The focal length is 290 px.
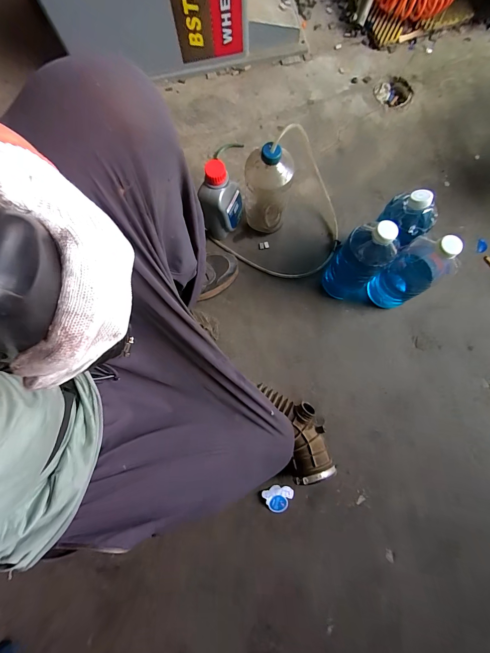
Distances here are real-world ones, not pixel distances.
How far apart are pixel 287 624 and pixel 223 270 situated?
0.813 m

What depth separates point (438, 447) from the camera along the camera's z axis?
67.8cm

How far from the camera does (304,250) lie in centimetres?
78.4

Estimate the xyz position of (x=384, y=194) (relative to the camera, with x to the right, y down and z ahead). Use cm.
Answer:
(40.2, -38.1, 83.0)

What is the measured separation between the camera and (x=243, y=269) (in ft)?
2.554

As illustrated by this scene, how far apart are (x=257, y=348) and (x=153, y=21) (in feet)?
3.217

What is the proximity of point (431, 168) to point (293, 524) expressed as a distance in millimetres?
1017

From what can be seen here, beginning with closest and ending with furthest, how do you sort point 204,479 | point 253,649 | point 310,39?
point 204,479
point 253,649
point 310,39

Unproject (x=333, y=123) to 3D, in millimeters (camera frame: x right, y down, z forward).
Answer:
(262, -602, 852)

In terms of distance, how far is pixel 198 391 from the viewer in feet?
1.472

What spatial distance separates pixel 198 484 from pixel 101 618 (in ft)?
1.724

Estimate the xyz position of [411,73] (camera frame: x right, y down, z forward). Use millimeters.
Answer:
(515, -782, 887)

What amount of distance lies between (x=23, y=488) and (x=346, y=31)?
1.380 meters

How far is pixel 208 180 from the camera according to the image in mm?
607

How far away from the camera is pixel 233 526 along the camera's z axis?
2.136 feet

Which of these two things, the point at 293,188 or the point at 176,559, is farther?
the point at 293,188

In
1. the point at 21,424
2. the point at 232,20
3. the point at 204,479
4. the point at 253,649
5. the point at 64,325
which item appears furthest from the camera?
the point at 232,20

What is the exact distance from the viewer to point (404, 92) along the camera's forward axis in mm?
889

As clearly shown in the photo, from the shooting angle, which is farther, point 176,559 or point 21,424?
point 176,559

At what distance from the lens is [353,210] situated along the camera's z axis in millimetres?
847

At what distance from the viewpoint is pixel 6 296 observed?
11.6cm

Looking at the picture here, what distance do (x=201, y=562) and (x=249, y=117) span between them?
1.190 m

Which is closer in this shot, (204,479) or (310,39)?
(204,479)
